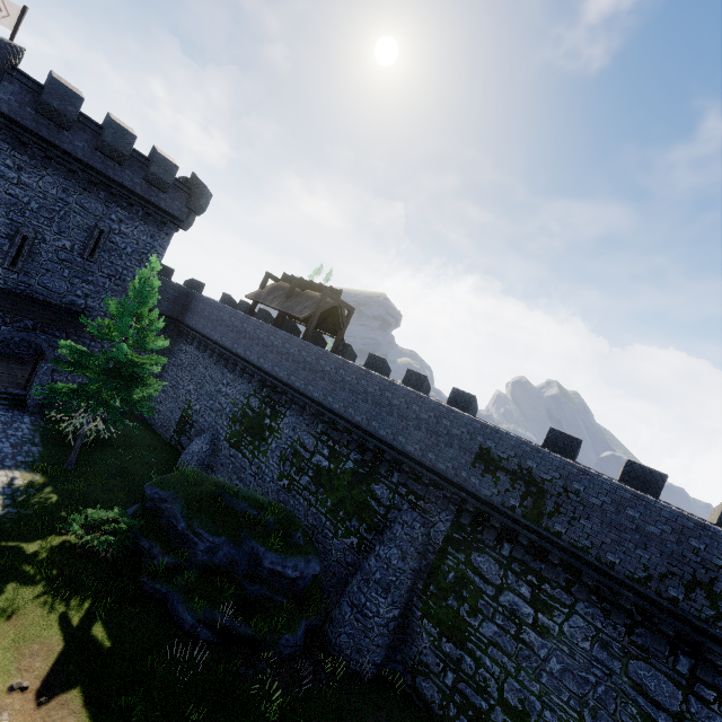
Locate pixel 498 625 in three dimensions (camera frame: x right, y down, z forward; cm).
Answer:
(473, 913, 1245)

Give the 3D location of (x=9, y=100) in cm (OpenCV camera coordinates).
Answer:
(-1632, -1208, 1677)

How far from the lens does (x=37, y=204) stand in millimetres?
18922

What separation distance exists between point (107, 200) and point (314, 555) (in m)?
22.3

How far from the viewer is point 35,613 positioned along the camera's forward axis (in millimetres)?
10375

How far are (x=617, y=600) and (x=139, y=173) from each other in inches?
1165

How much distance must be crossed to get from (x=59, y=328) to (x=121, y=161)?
10292 mm

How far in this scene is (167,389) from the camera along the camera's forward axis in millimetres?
27797

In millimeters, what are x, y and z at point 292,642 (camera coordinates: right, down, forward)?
(-2360, 9734, 12484)

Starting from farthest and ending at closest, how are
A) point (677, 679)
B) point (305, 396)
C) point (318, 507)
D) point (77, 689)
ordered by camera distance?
point (305, 396), point (318, 507), point (677, 679), point (77, 689)

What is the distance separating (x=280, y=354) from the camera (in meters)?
21.1

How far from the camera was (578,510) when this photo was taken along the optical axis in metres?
11.6

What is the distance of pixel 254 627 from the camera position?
40.8 ft

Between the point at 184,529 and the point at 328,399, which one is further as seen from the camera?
the point at 328,399

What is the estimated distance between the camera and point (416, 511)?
15.0 meters

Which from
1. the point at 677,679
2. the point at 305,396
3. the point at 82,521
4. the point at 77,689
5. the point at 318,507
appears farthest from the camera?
the point at 305,396

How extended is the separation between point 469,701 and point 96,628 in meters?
12.3

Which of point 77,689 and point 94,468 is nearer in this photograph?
point 77,689

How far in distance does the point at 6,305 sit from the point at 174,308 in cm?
1011

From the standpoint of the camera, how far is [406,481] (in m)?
15.5

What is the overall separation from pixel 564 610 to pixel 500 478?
430 cm

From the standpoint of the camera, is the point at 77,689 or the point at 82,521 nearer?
the point at 77,689

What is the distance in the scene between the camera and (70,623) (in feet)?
34.8
